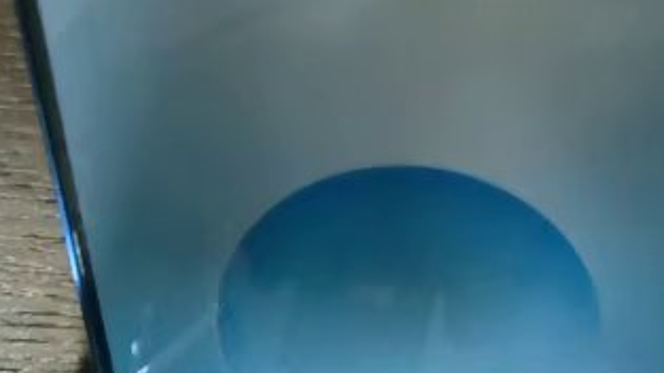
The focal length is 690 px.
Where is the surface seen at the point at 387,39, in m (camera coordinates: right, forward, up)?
(0.006, 0.068, 0.014)

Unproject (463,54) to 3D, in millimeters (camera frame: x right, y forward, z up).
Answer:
(13, 67, 13)

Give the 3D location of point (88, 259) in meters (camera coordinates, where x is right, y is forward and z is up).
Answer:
(-0.028, 0.084, -0.008)

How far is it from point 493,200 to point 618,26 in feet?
0.07

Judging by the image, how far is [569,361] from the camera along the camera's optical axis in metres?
0.08

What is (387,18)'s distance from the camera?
6.7 centimetres

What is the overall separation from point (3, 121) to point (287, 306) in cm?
4.0

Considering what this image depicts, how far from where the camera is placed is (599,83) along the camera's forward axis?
0.07 metres

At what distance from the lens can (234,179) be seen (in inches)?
3.02

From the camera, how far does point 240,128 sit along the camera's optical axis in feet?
0.24

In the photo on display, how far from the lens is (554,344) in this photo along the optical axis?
0.08m

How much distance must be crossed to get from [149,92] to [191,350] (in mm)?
33

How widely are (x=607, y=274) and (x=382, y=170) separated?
29mm

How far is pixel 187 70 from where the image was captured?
7.2 cm

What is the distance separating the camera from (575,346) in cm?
8.0

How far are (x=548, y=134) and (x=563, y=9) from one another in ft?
0.04

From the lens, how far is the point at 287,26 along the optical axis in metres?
0.07
